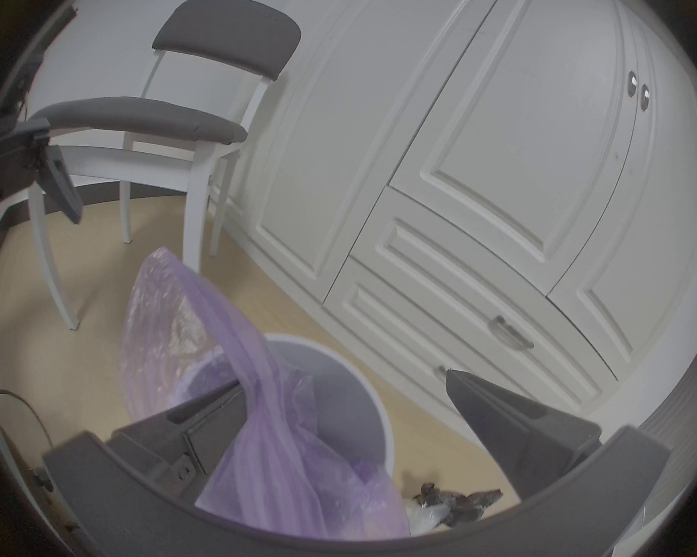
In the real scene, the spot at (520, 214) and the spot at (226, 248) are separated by 88.6 centimeters, point to point.
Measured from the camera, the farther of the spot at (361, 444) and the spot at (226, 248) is the spot at (226, 248).
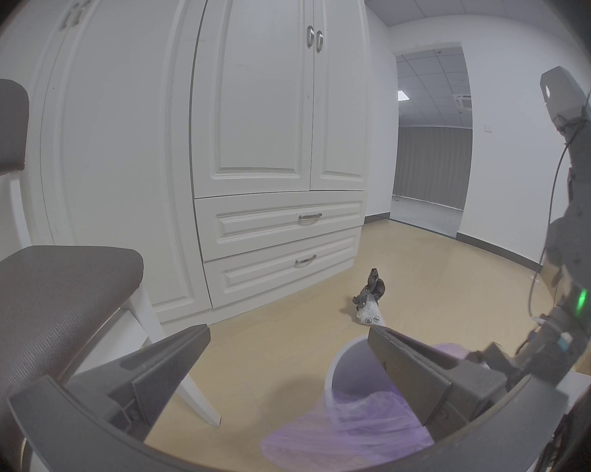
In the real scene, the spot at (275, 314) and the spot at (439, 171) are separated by 673.2 centimeters, point to point.
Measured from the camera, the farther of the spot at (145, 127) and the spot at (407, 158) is the spot at (407, 158).
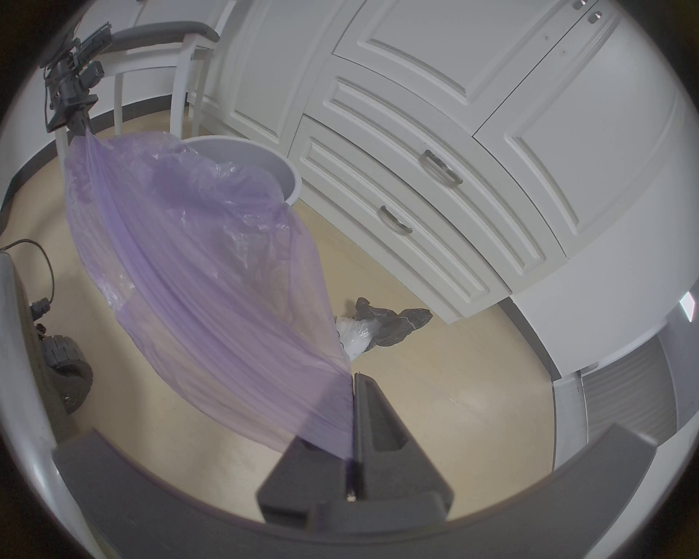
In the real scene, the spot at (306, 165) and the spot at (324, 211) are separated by 15.7 centimeters, point to point.
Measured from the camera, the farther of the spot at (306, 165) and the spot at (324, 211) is the spot at (324, 211).
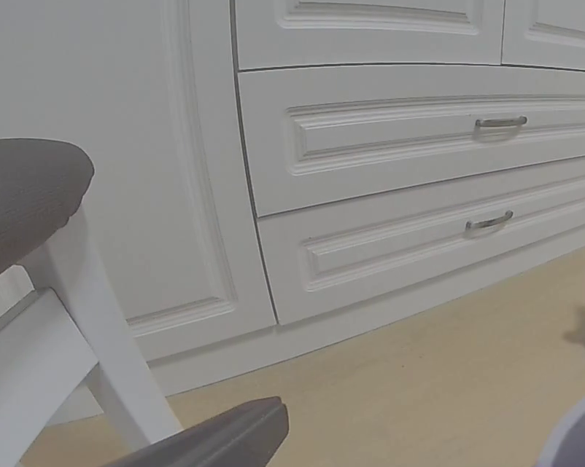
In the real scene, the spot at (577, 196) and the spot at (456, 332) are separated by 42.4 centimeters, point to point.
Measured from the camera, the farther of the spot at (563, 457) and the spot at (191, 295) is the spot at (191, 295).
